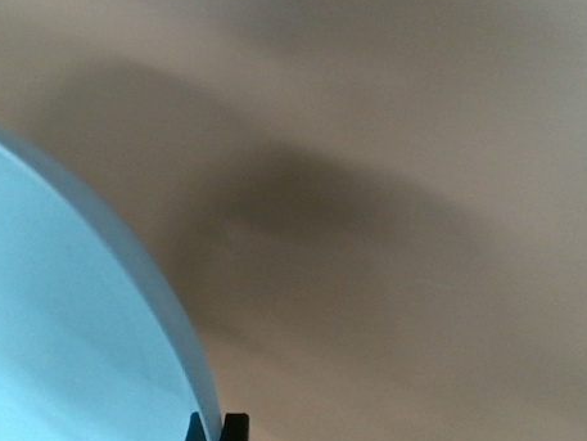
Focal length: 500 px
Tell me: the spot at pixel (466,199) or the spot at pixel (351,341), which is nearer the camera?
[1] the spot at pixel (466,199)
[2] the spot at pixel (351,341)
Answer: 1
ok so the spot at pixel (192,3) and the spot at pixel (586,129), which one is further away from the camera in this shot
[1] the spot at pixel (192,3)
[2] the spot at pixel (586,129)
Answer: 1
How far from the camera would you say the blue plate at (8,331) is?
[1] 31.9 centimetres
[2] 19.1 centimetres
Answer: 2
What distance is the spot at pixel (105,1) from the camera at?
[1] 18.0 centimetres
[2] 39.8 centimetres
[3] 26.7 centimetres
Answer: 3
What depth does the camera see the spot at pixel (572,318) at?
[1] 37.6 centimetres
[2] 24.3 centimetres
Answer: 2
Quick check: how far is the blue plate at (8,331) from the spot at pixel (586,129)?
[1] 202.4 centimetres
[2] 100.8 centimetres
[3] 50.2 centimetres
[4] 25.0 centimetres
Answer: 4
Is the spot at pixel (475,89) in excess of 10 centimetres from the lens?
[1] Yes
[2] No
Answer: 1
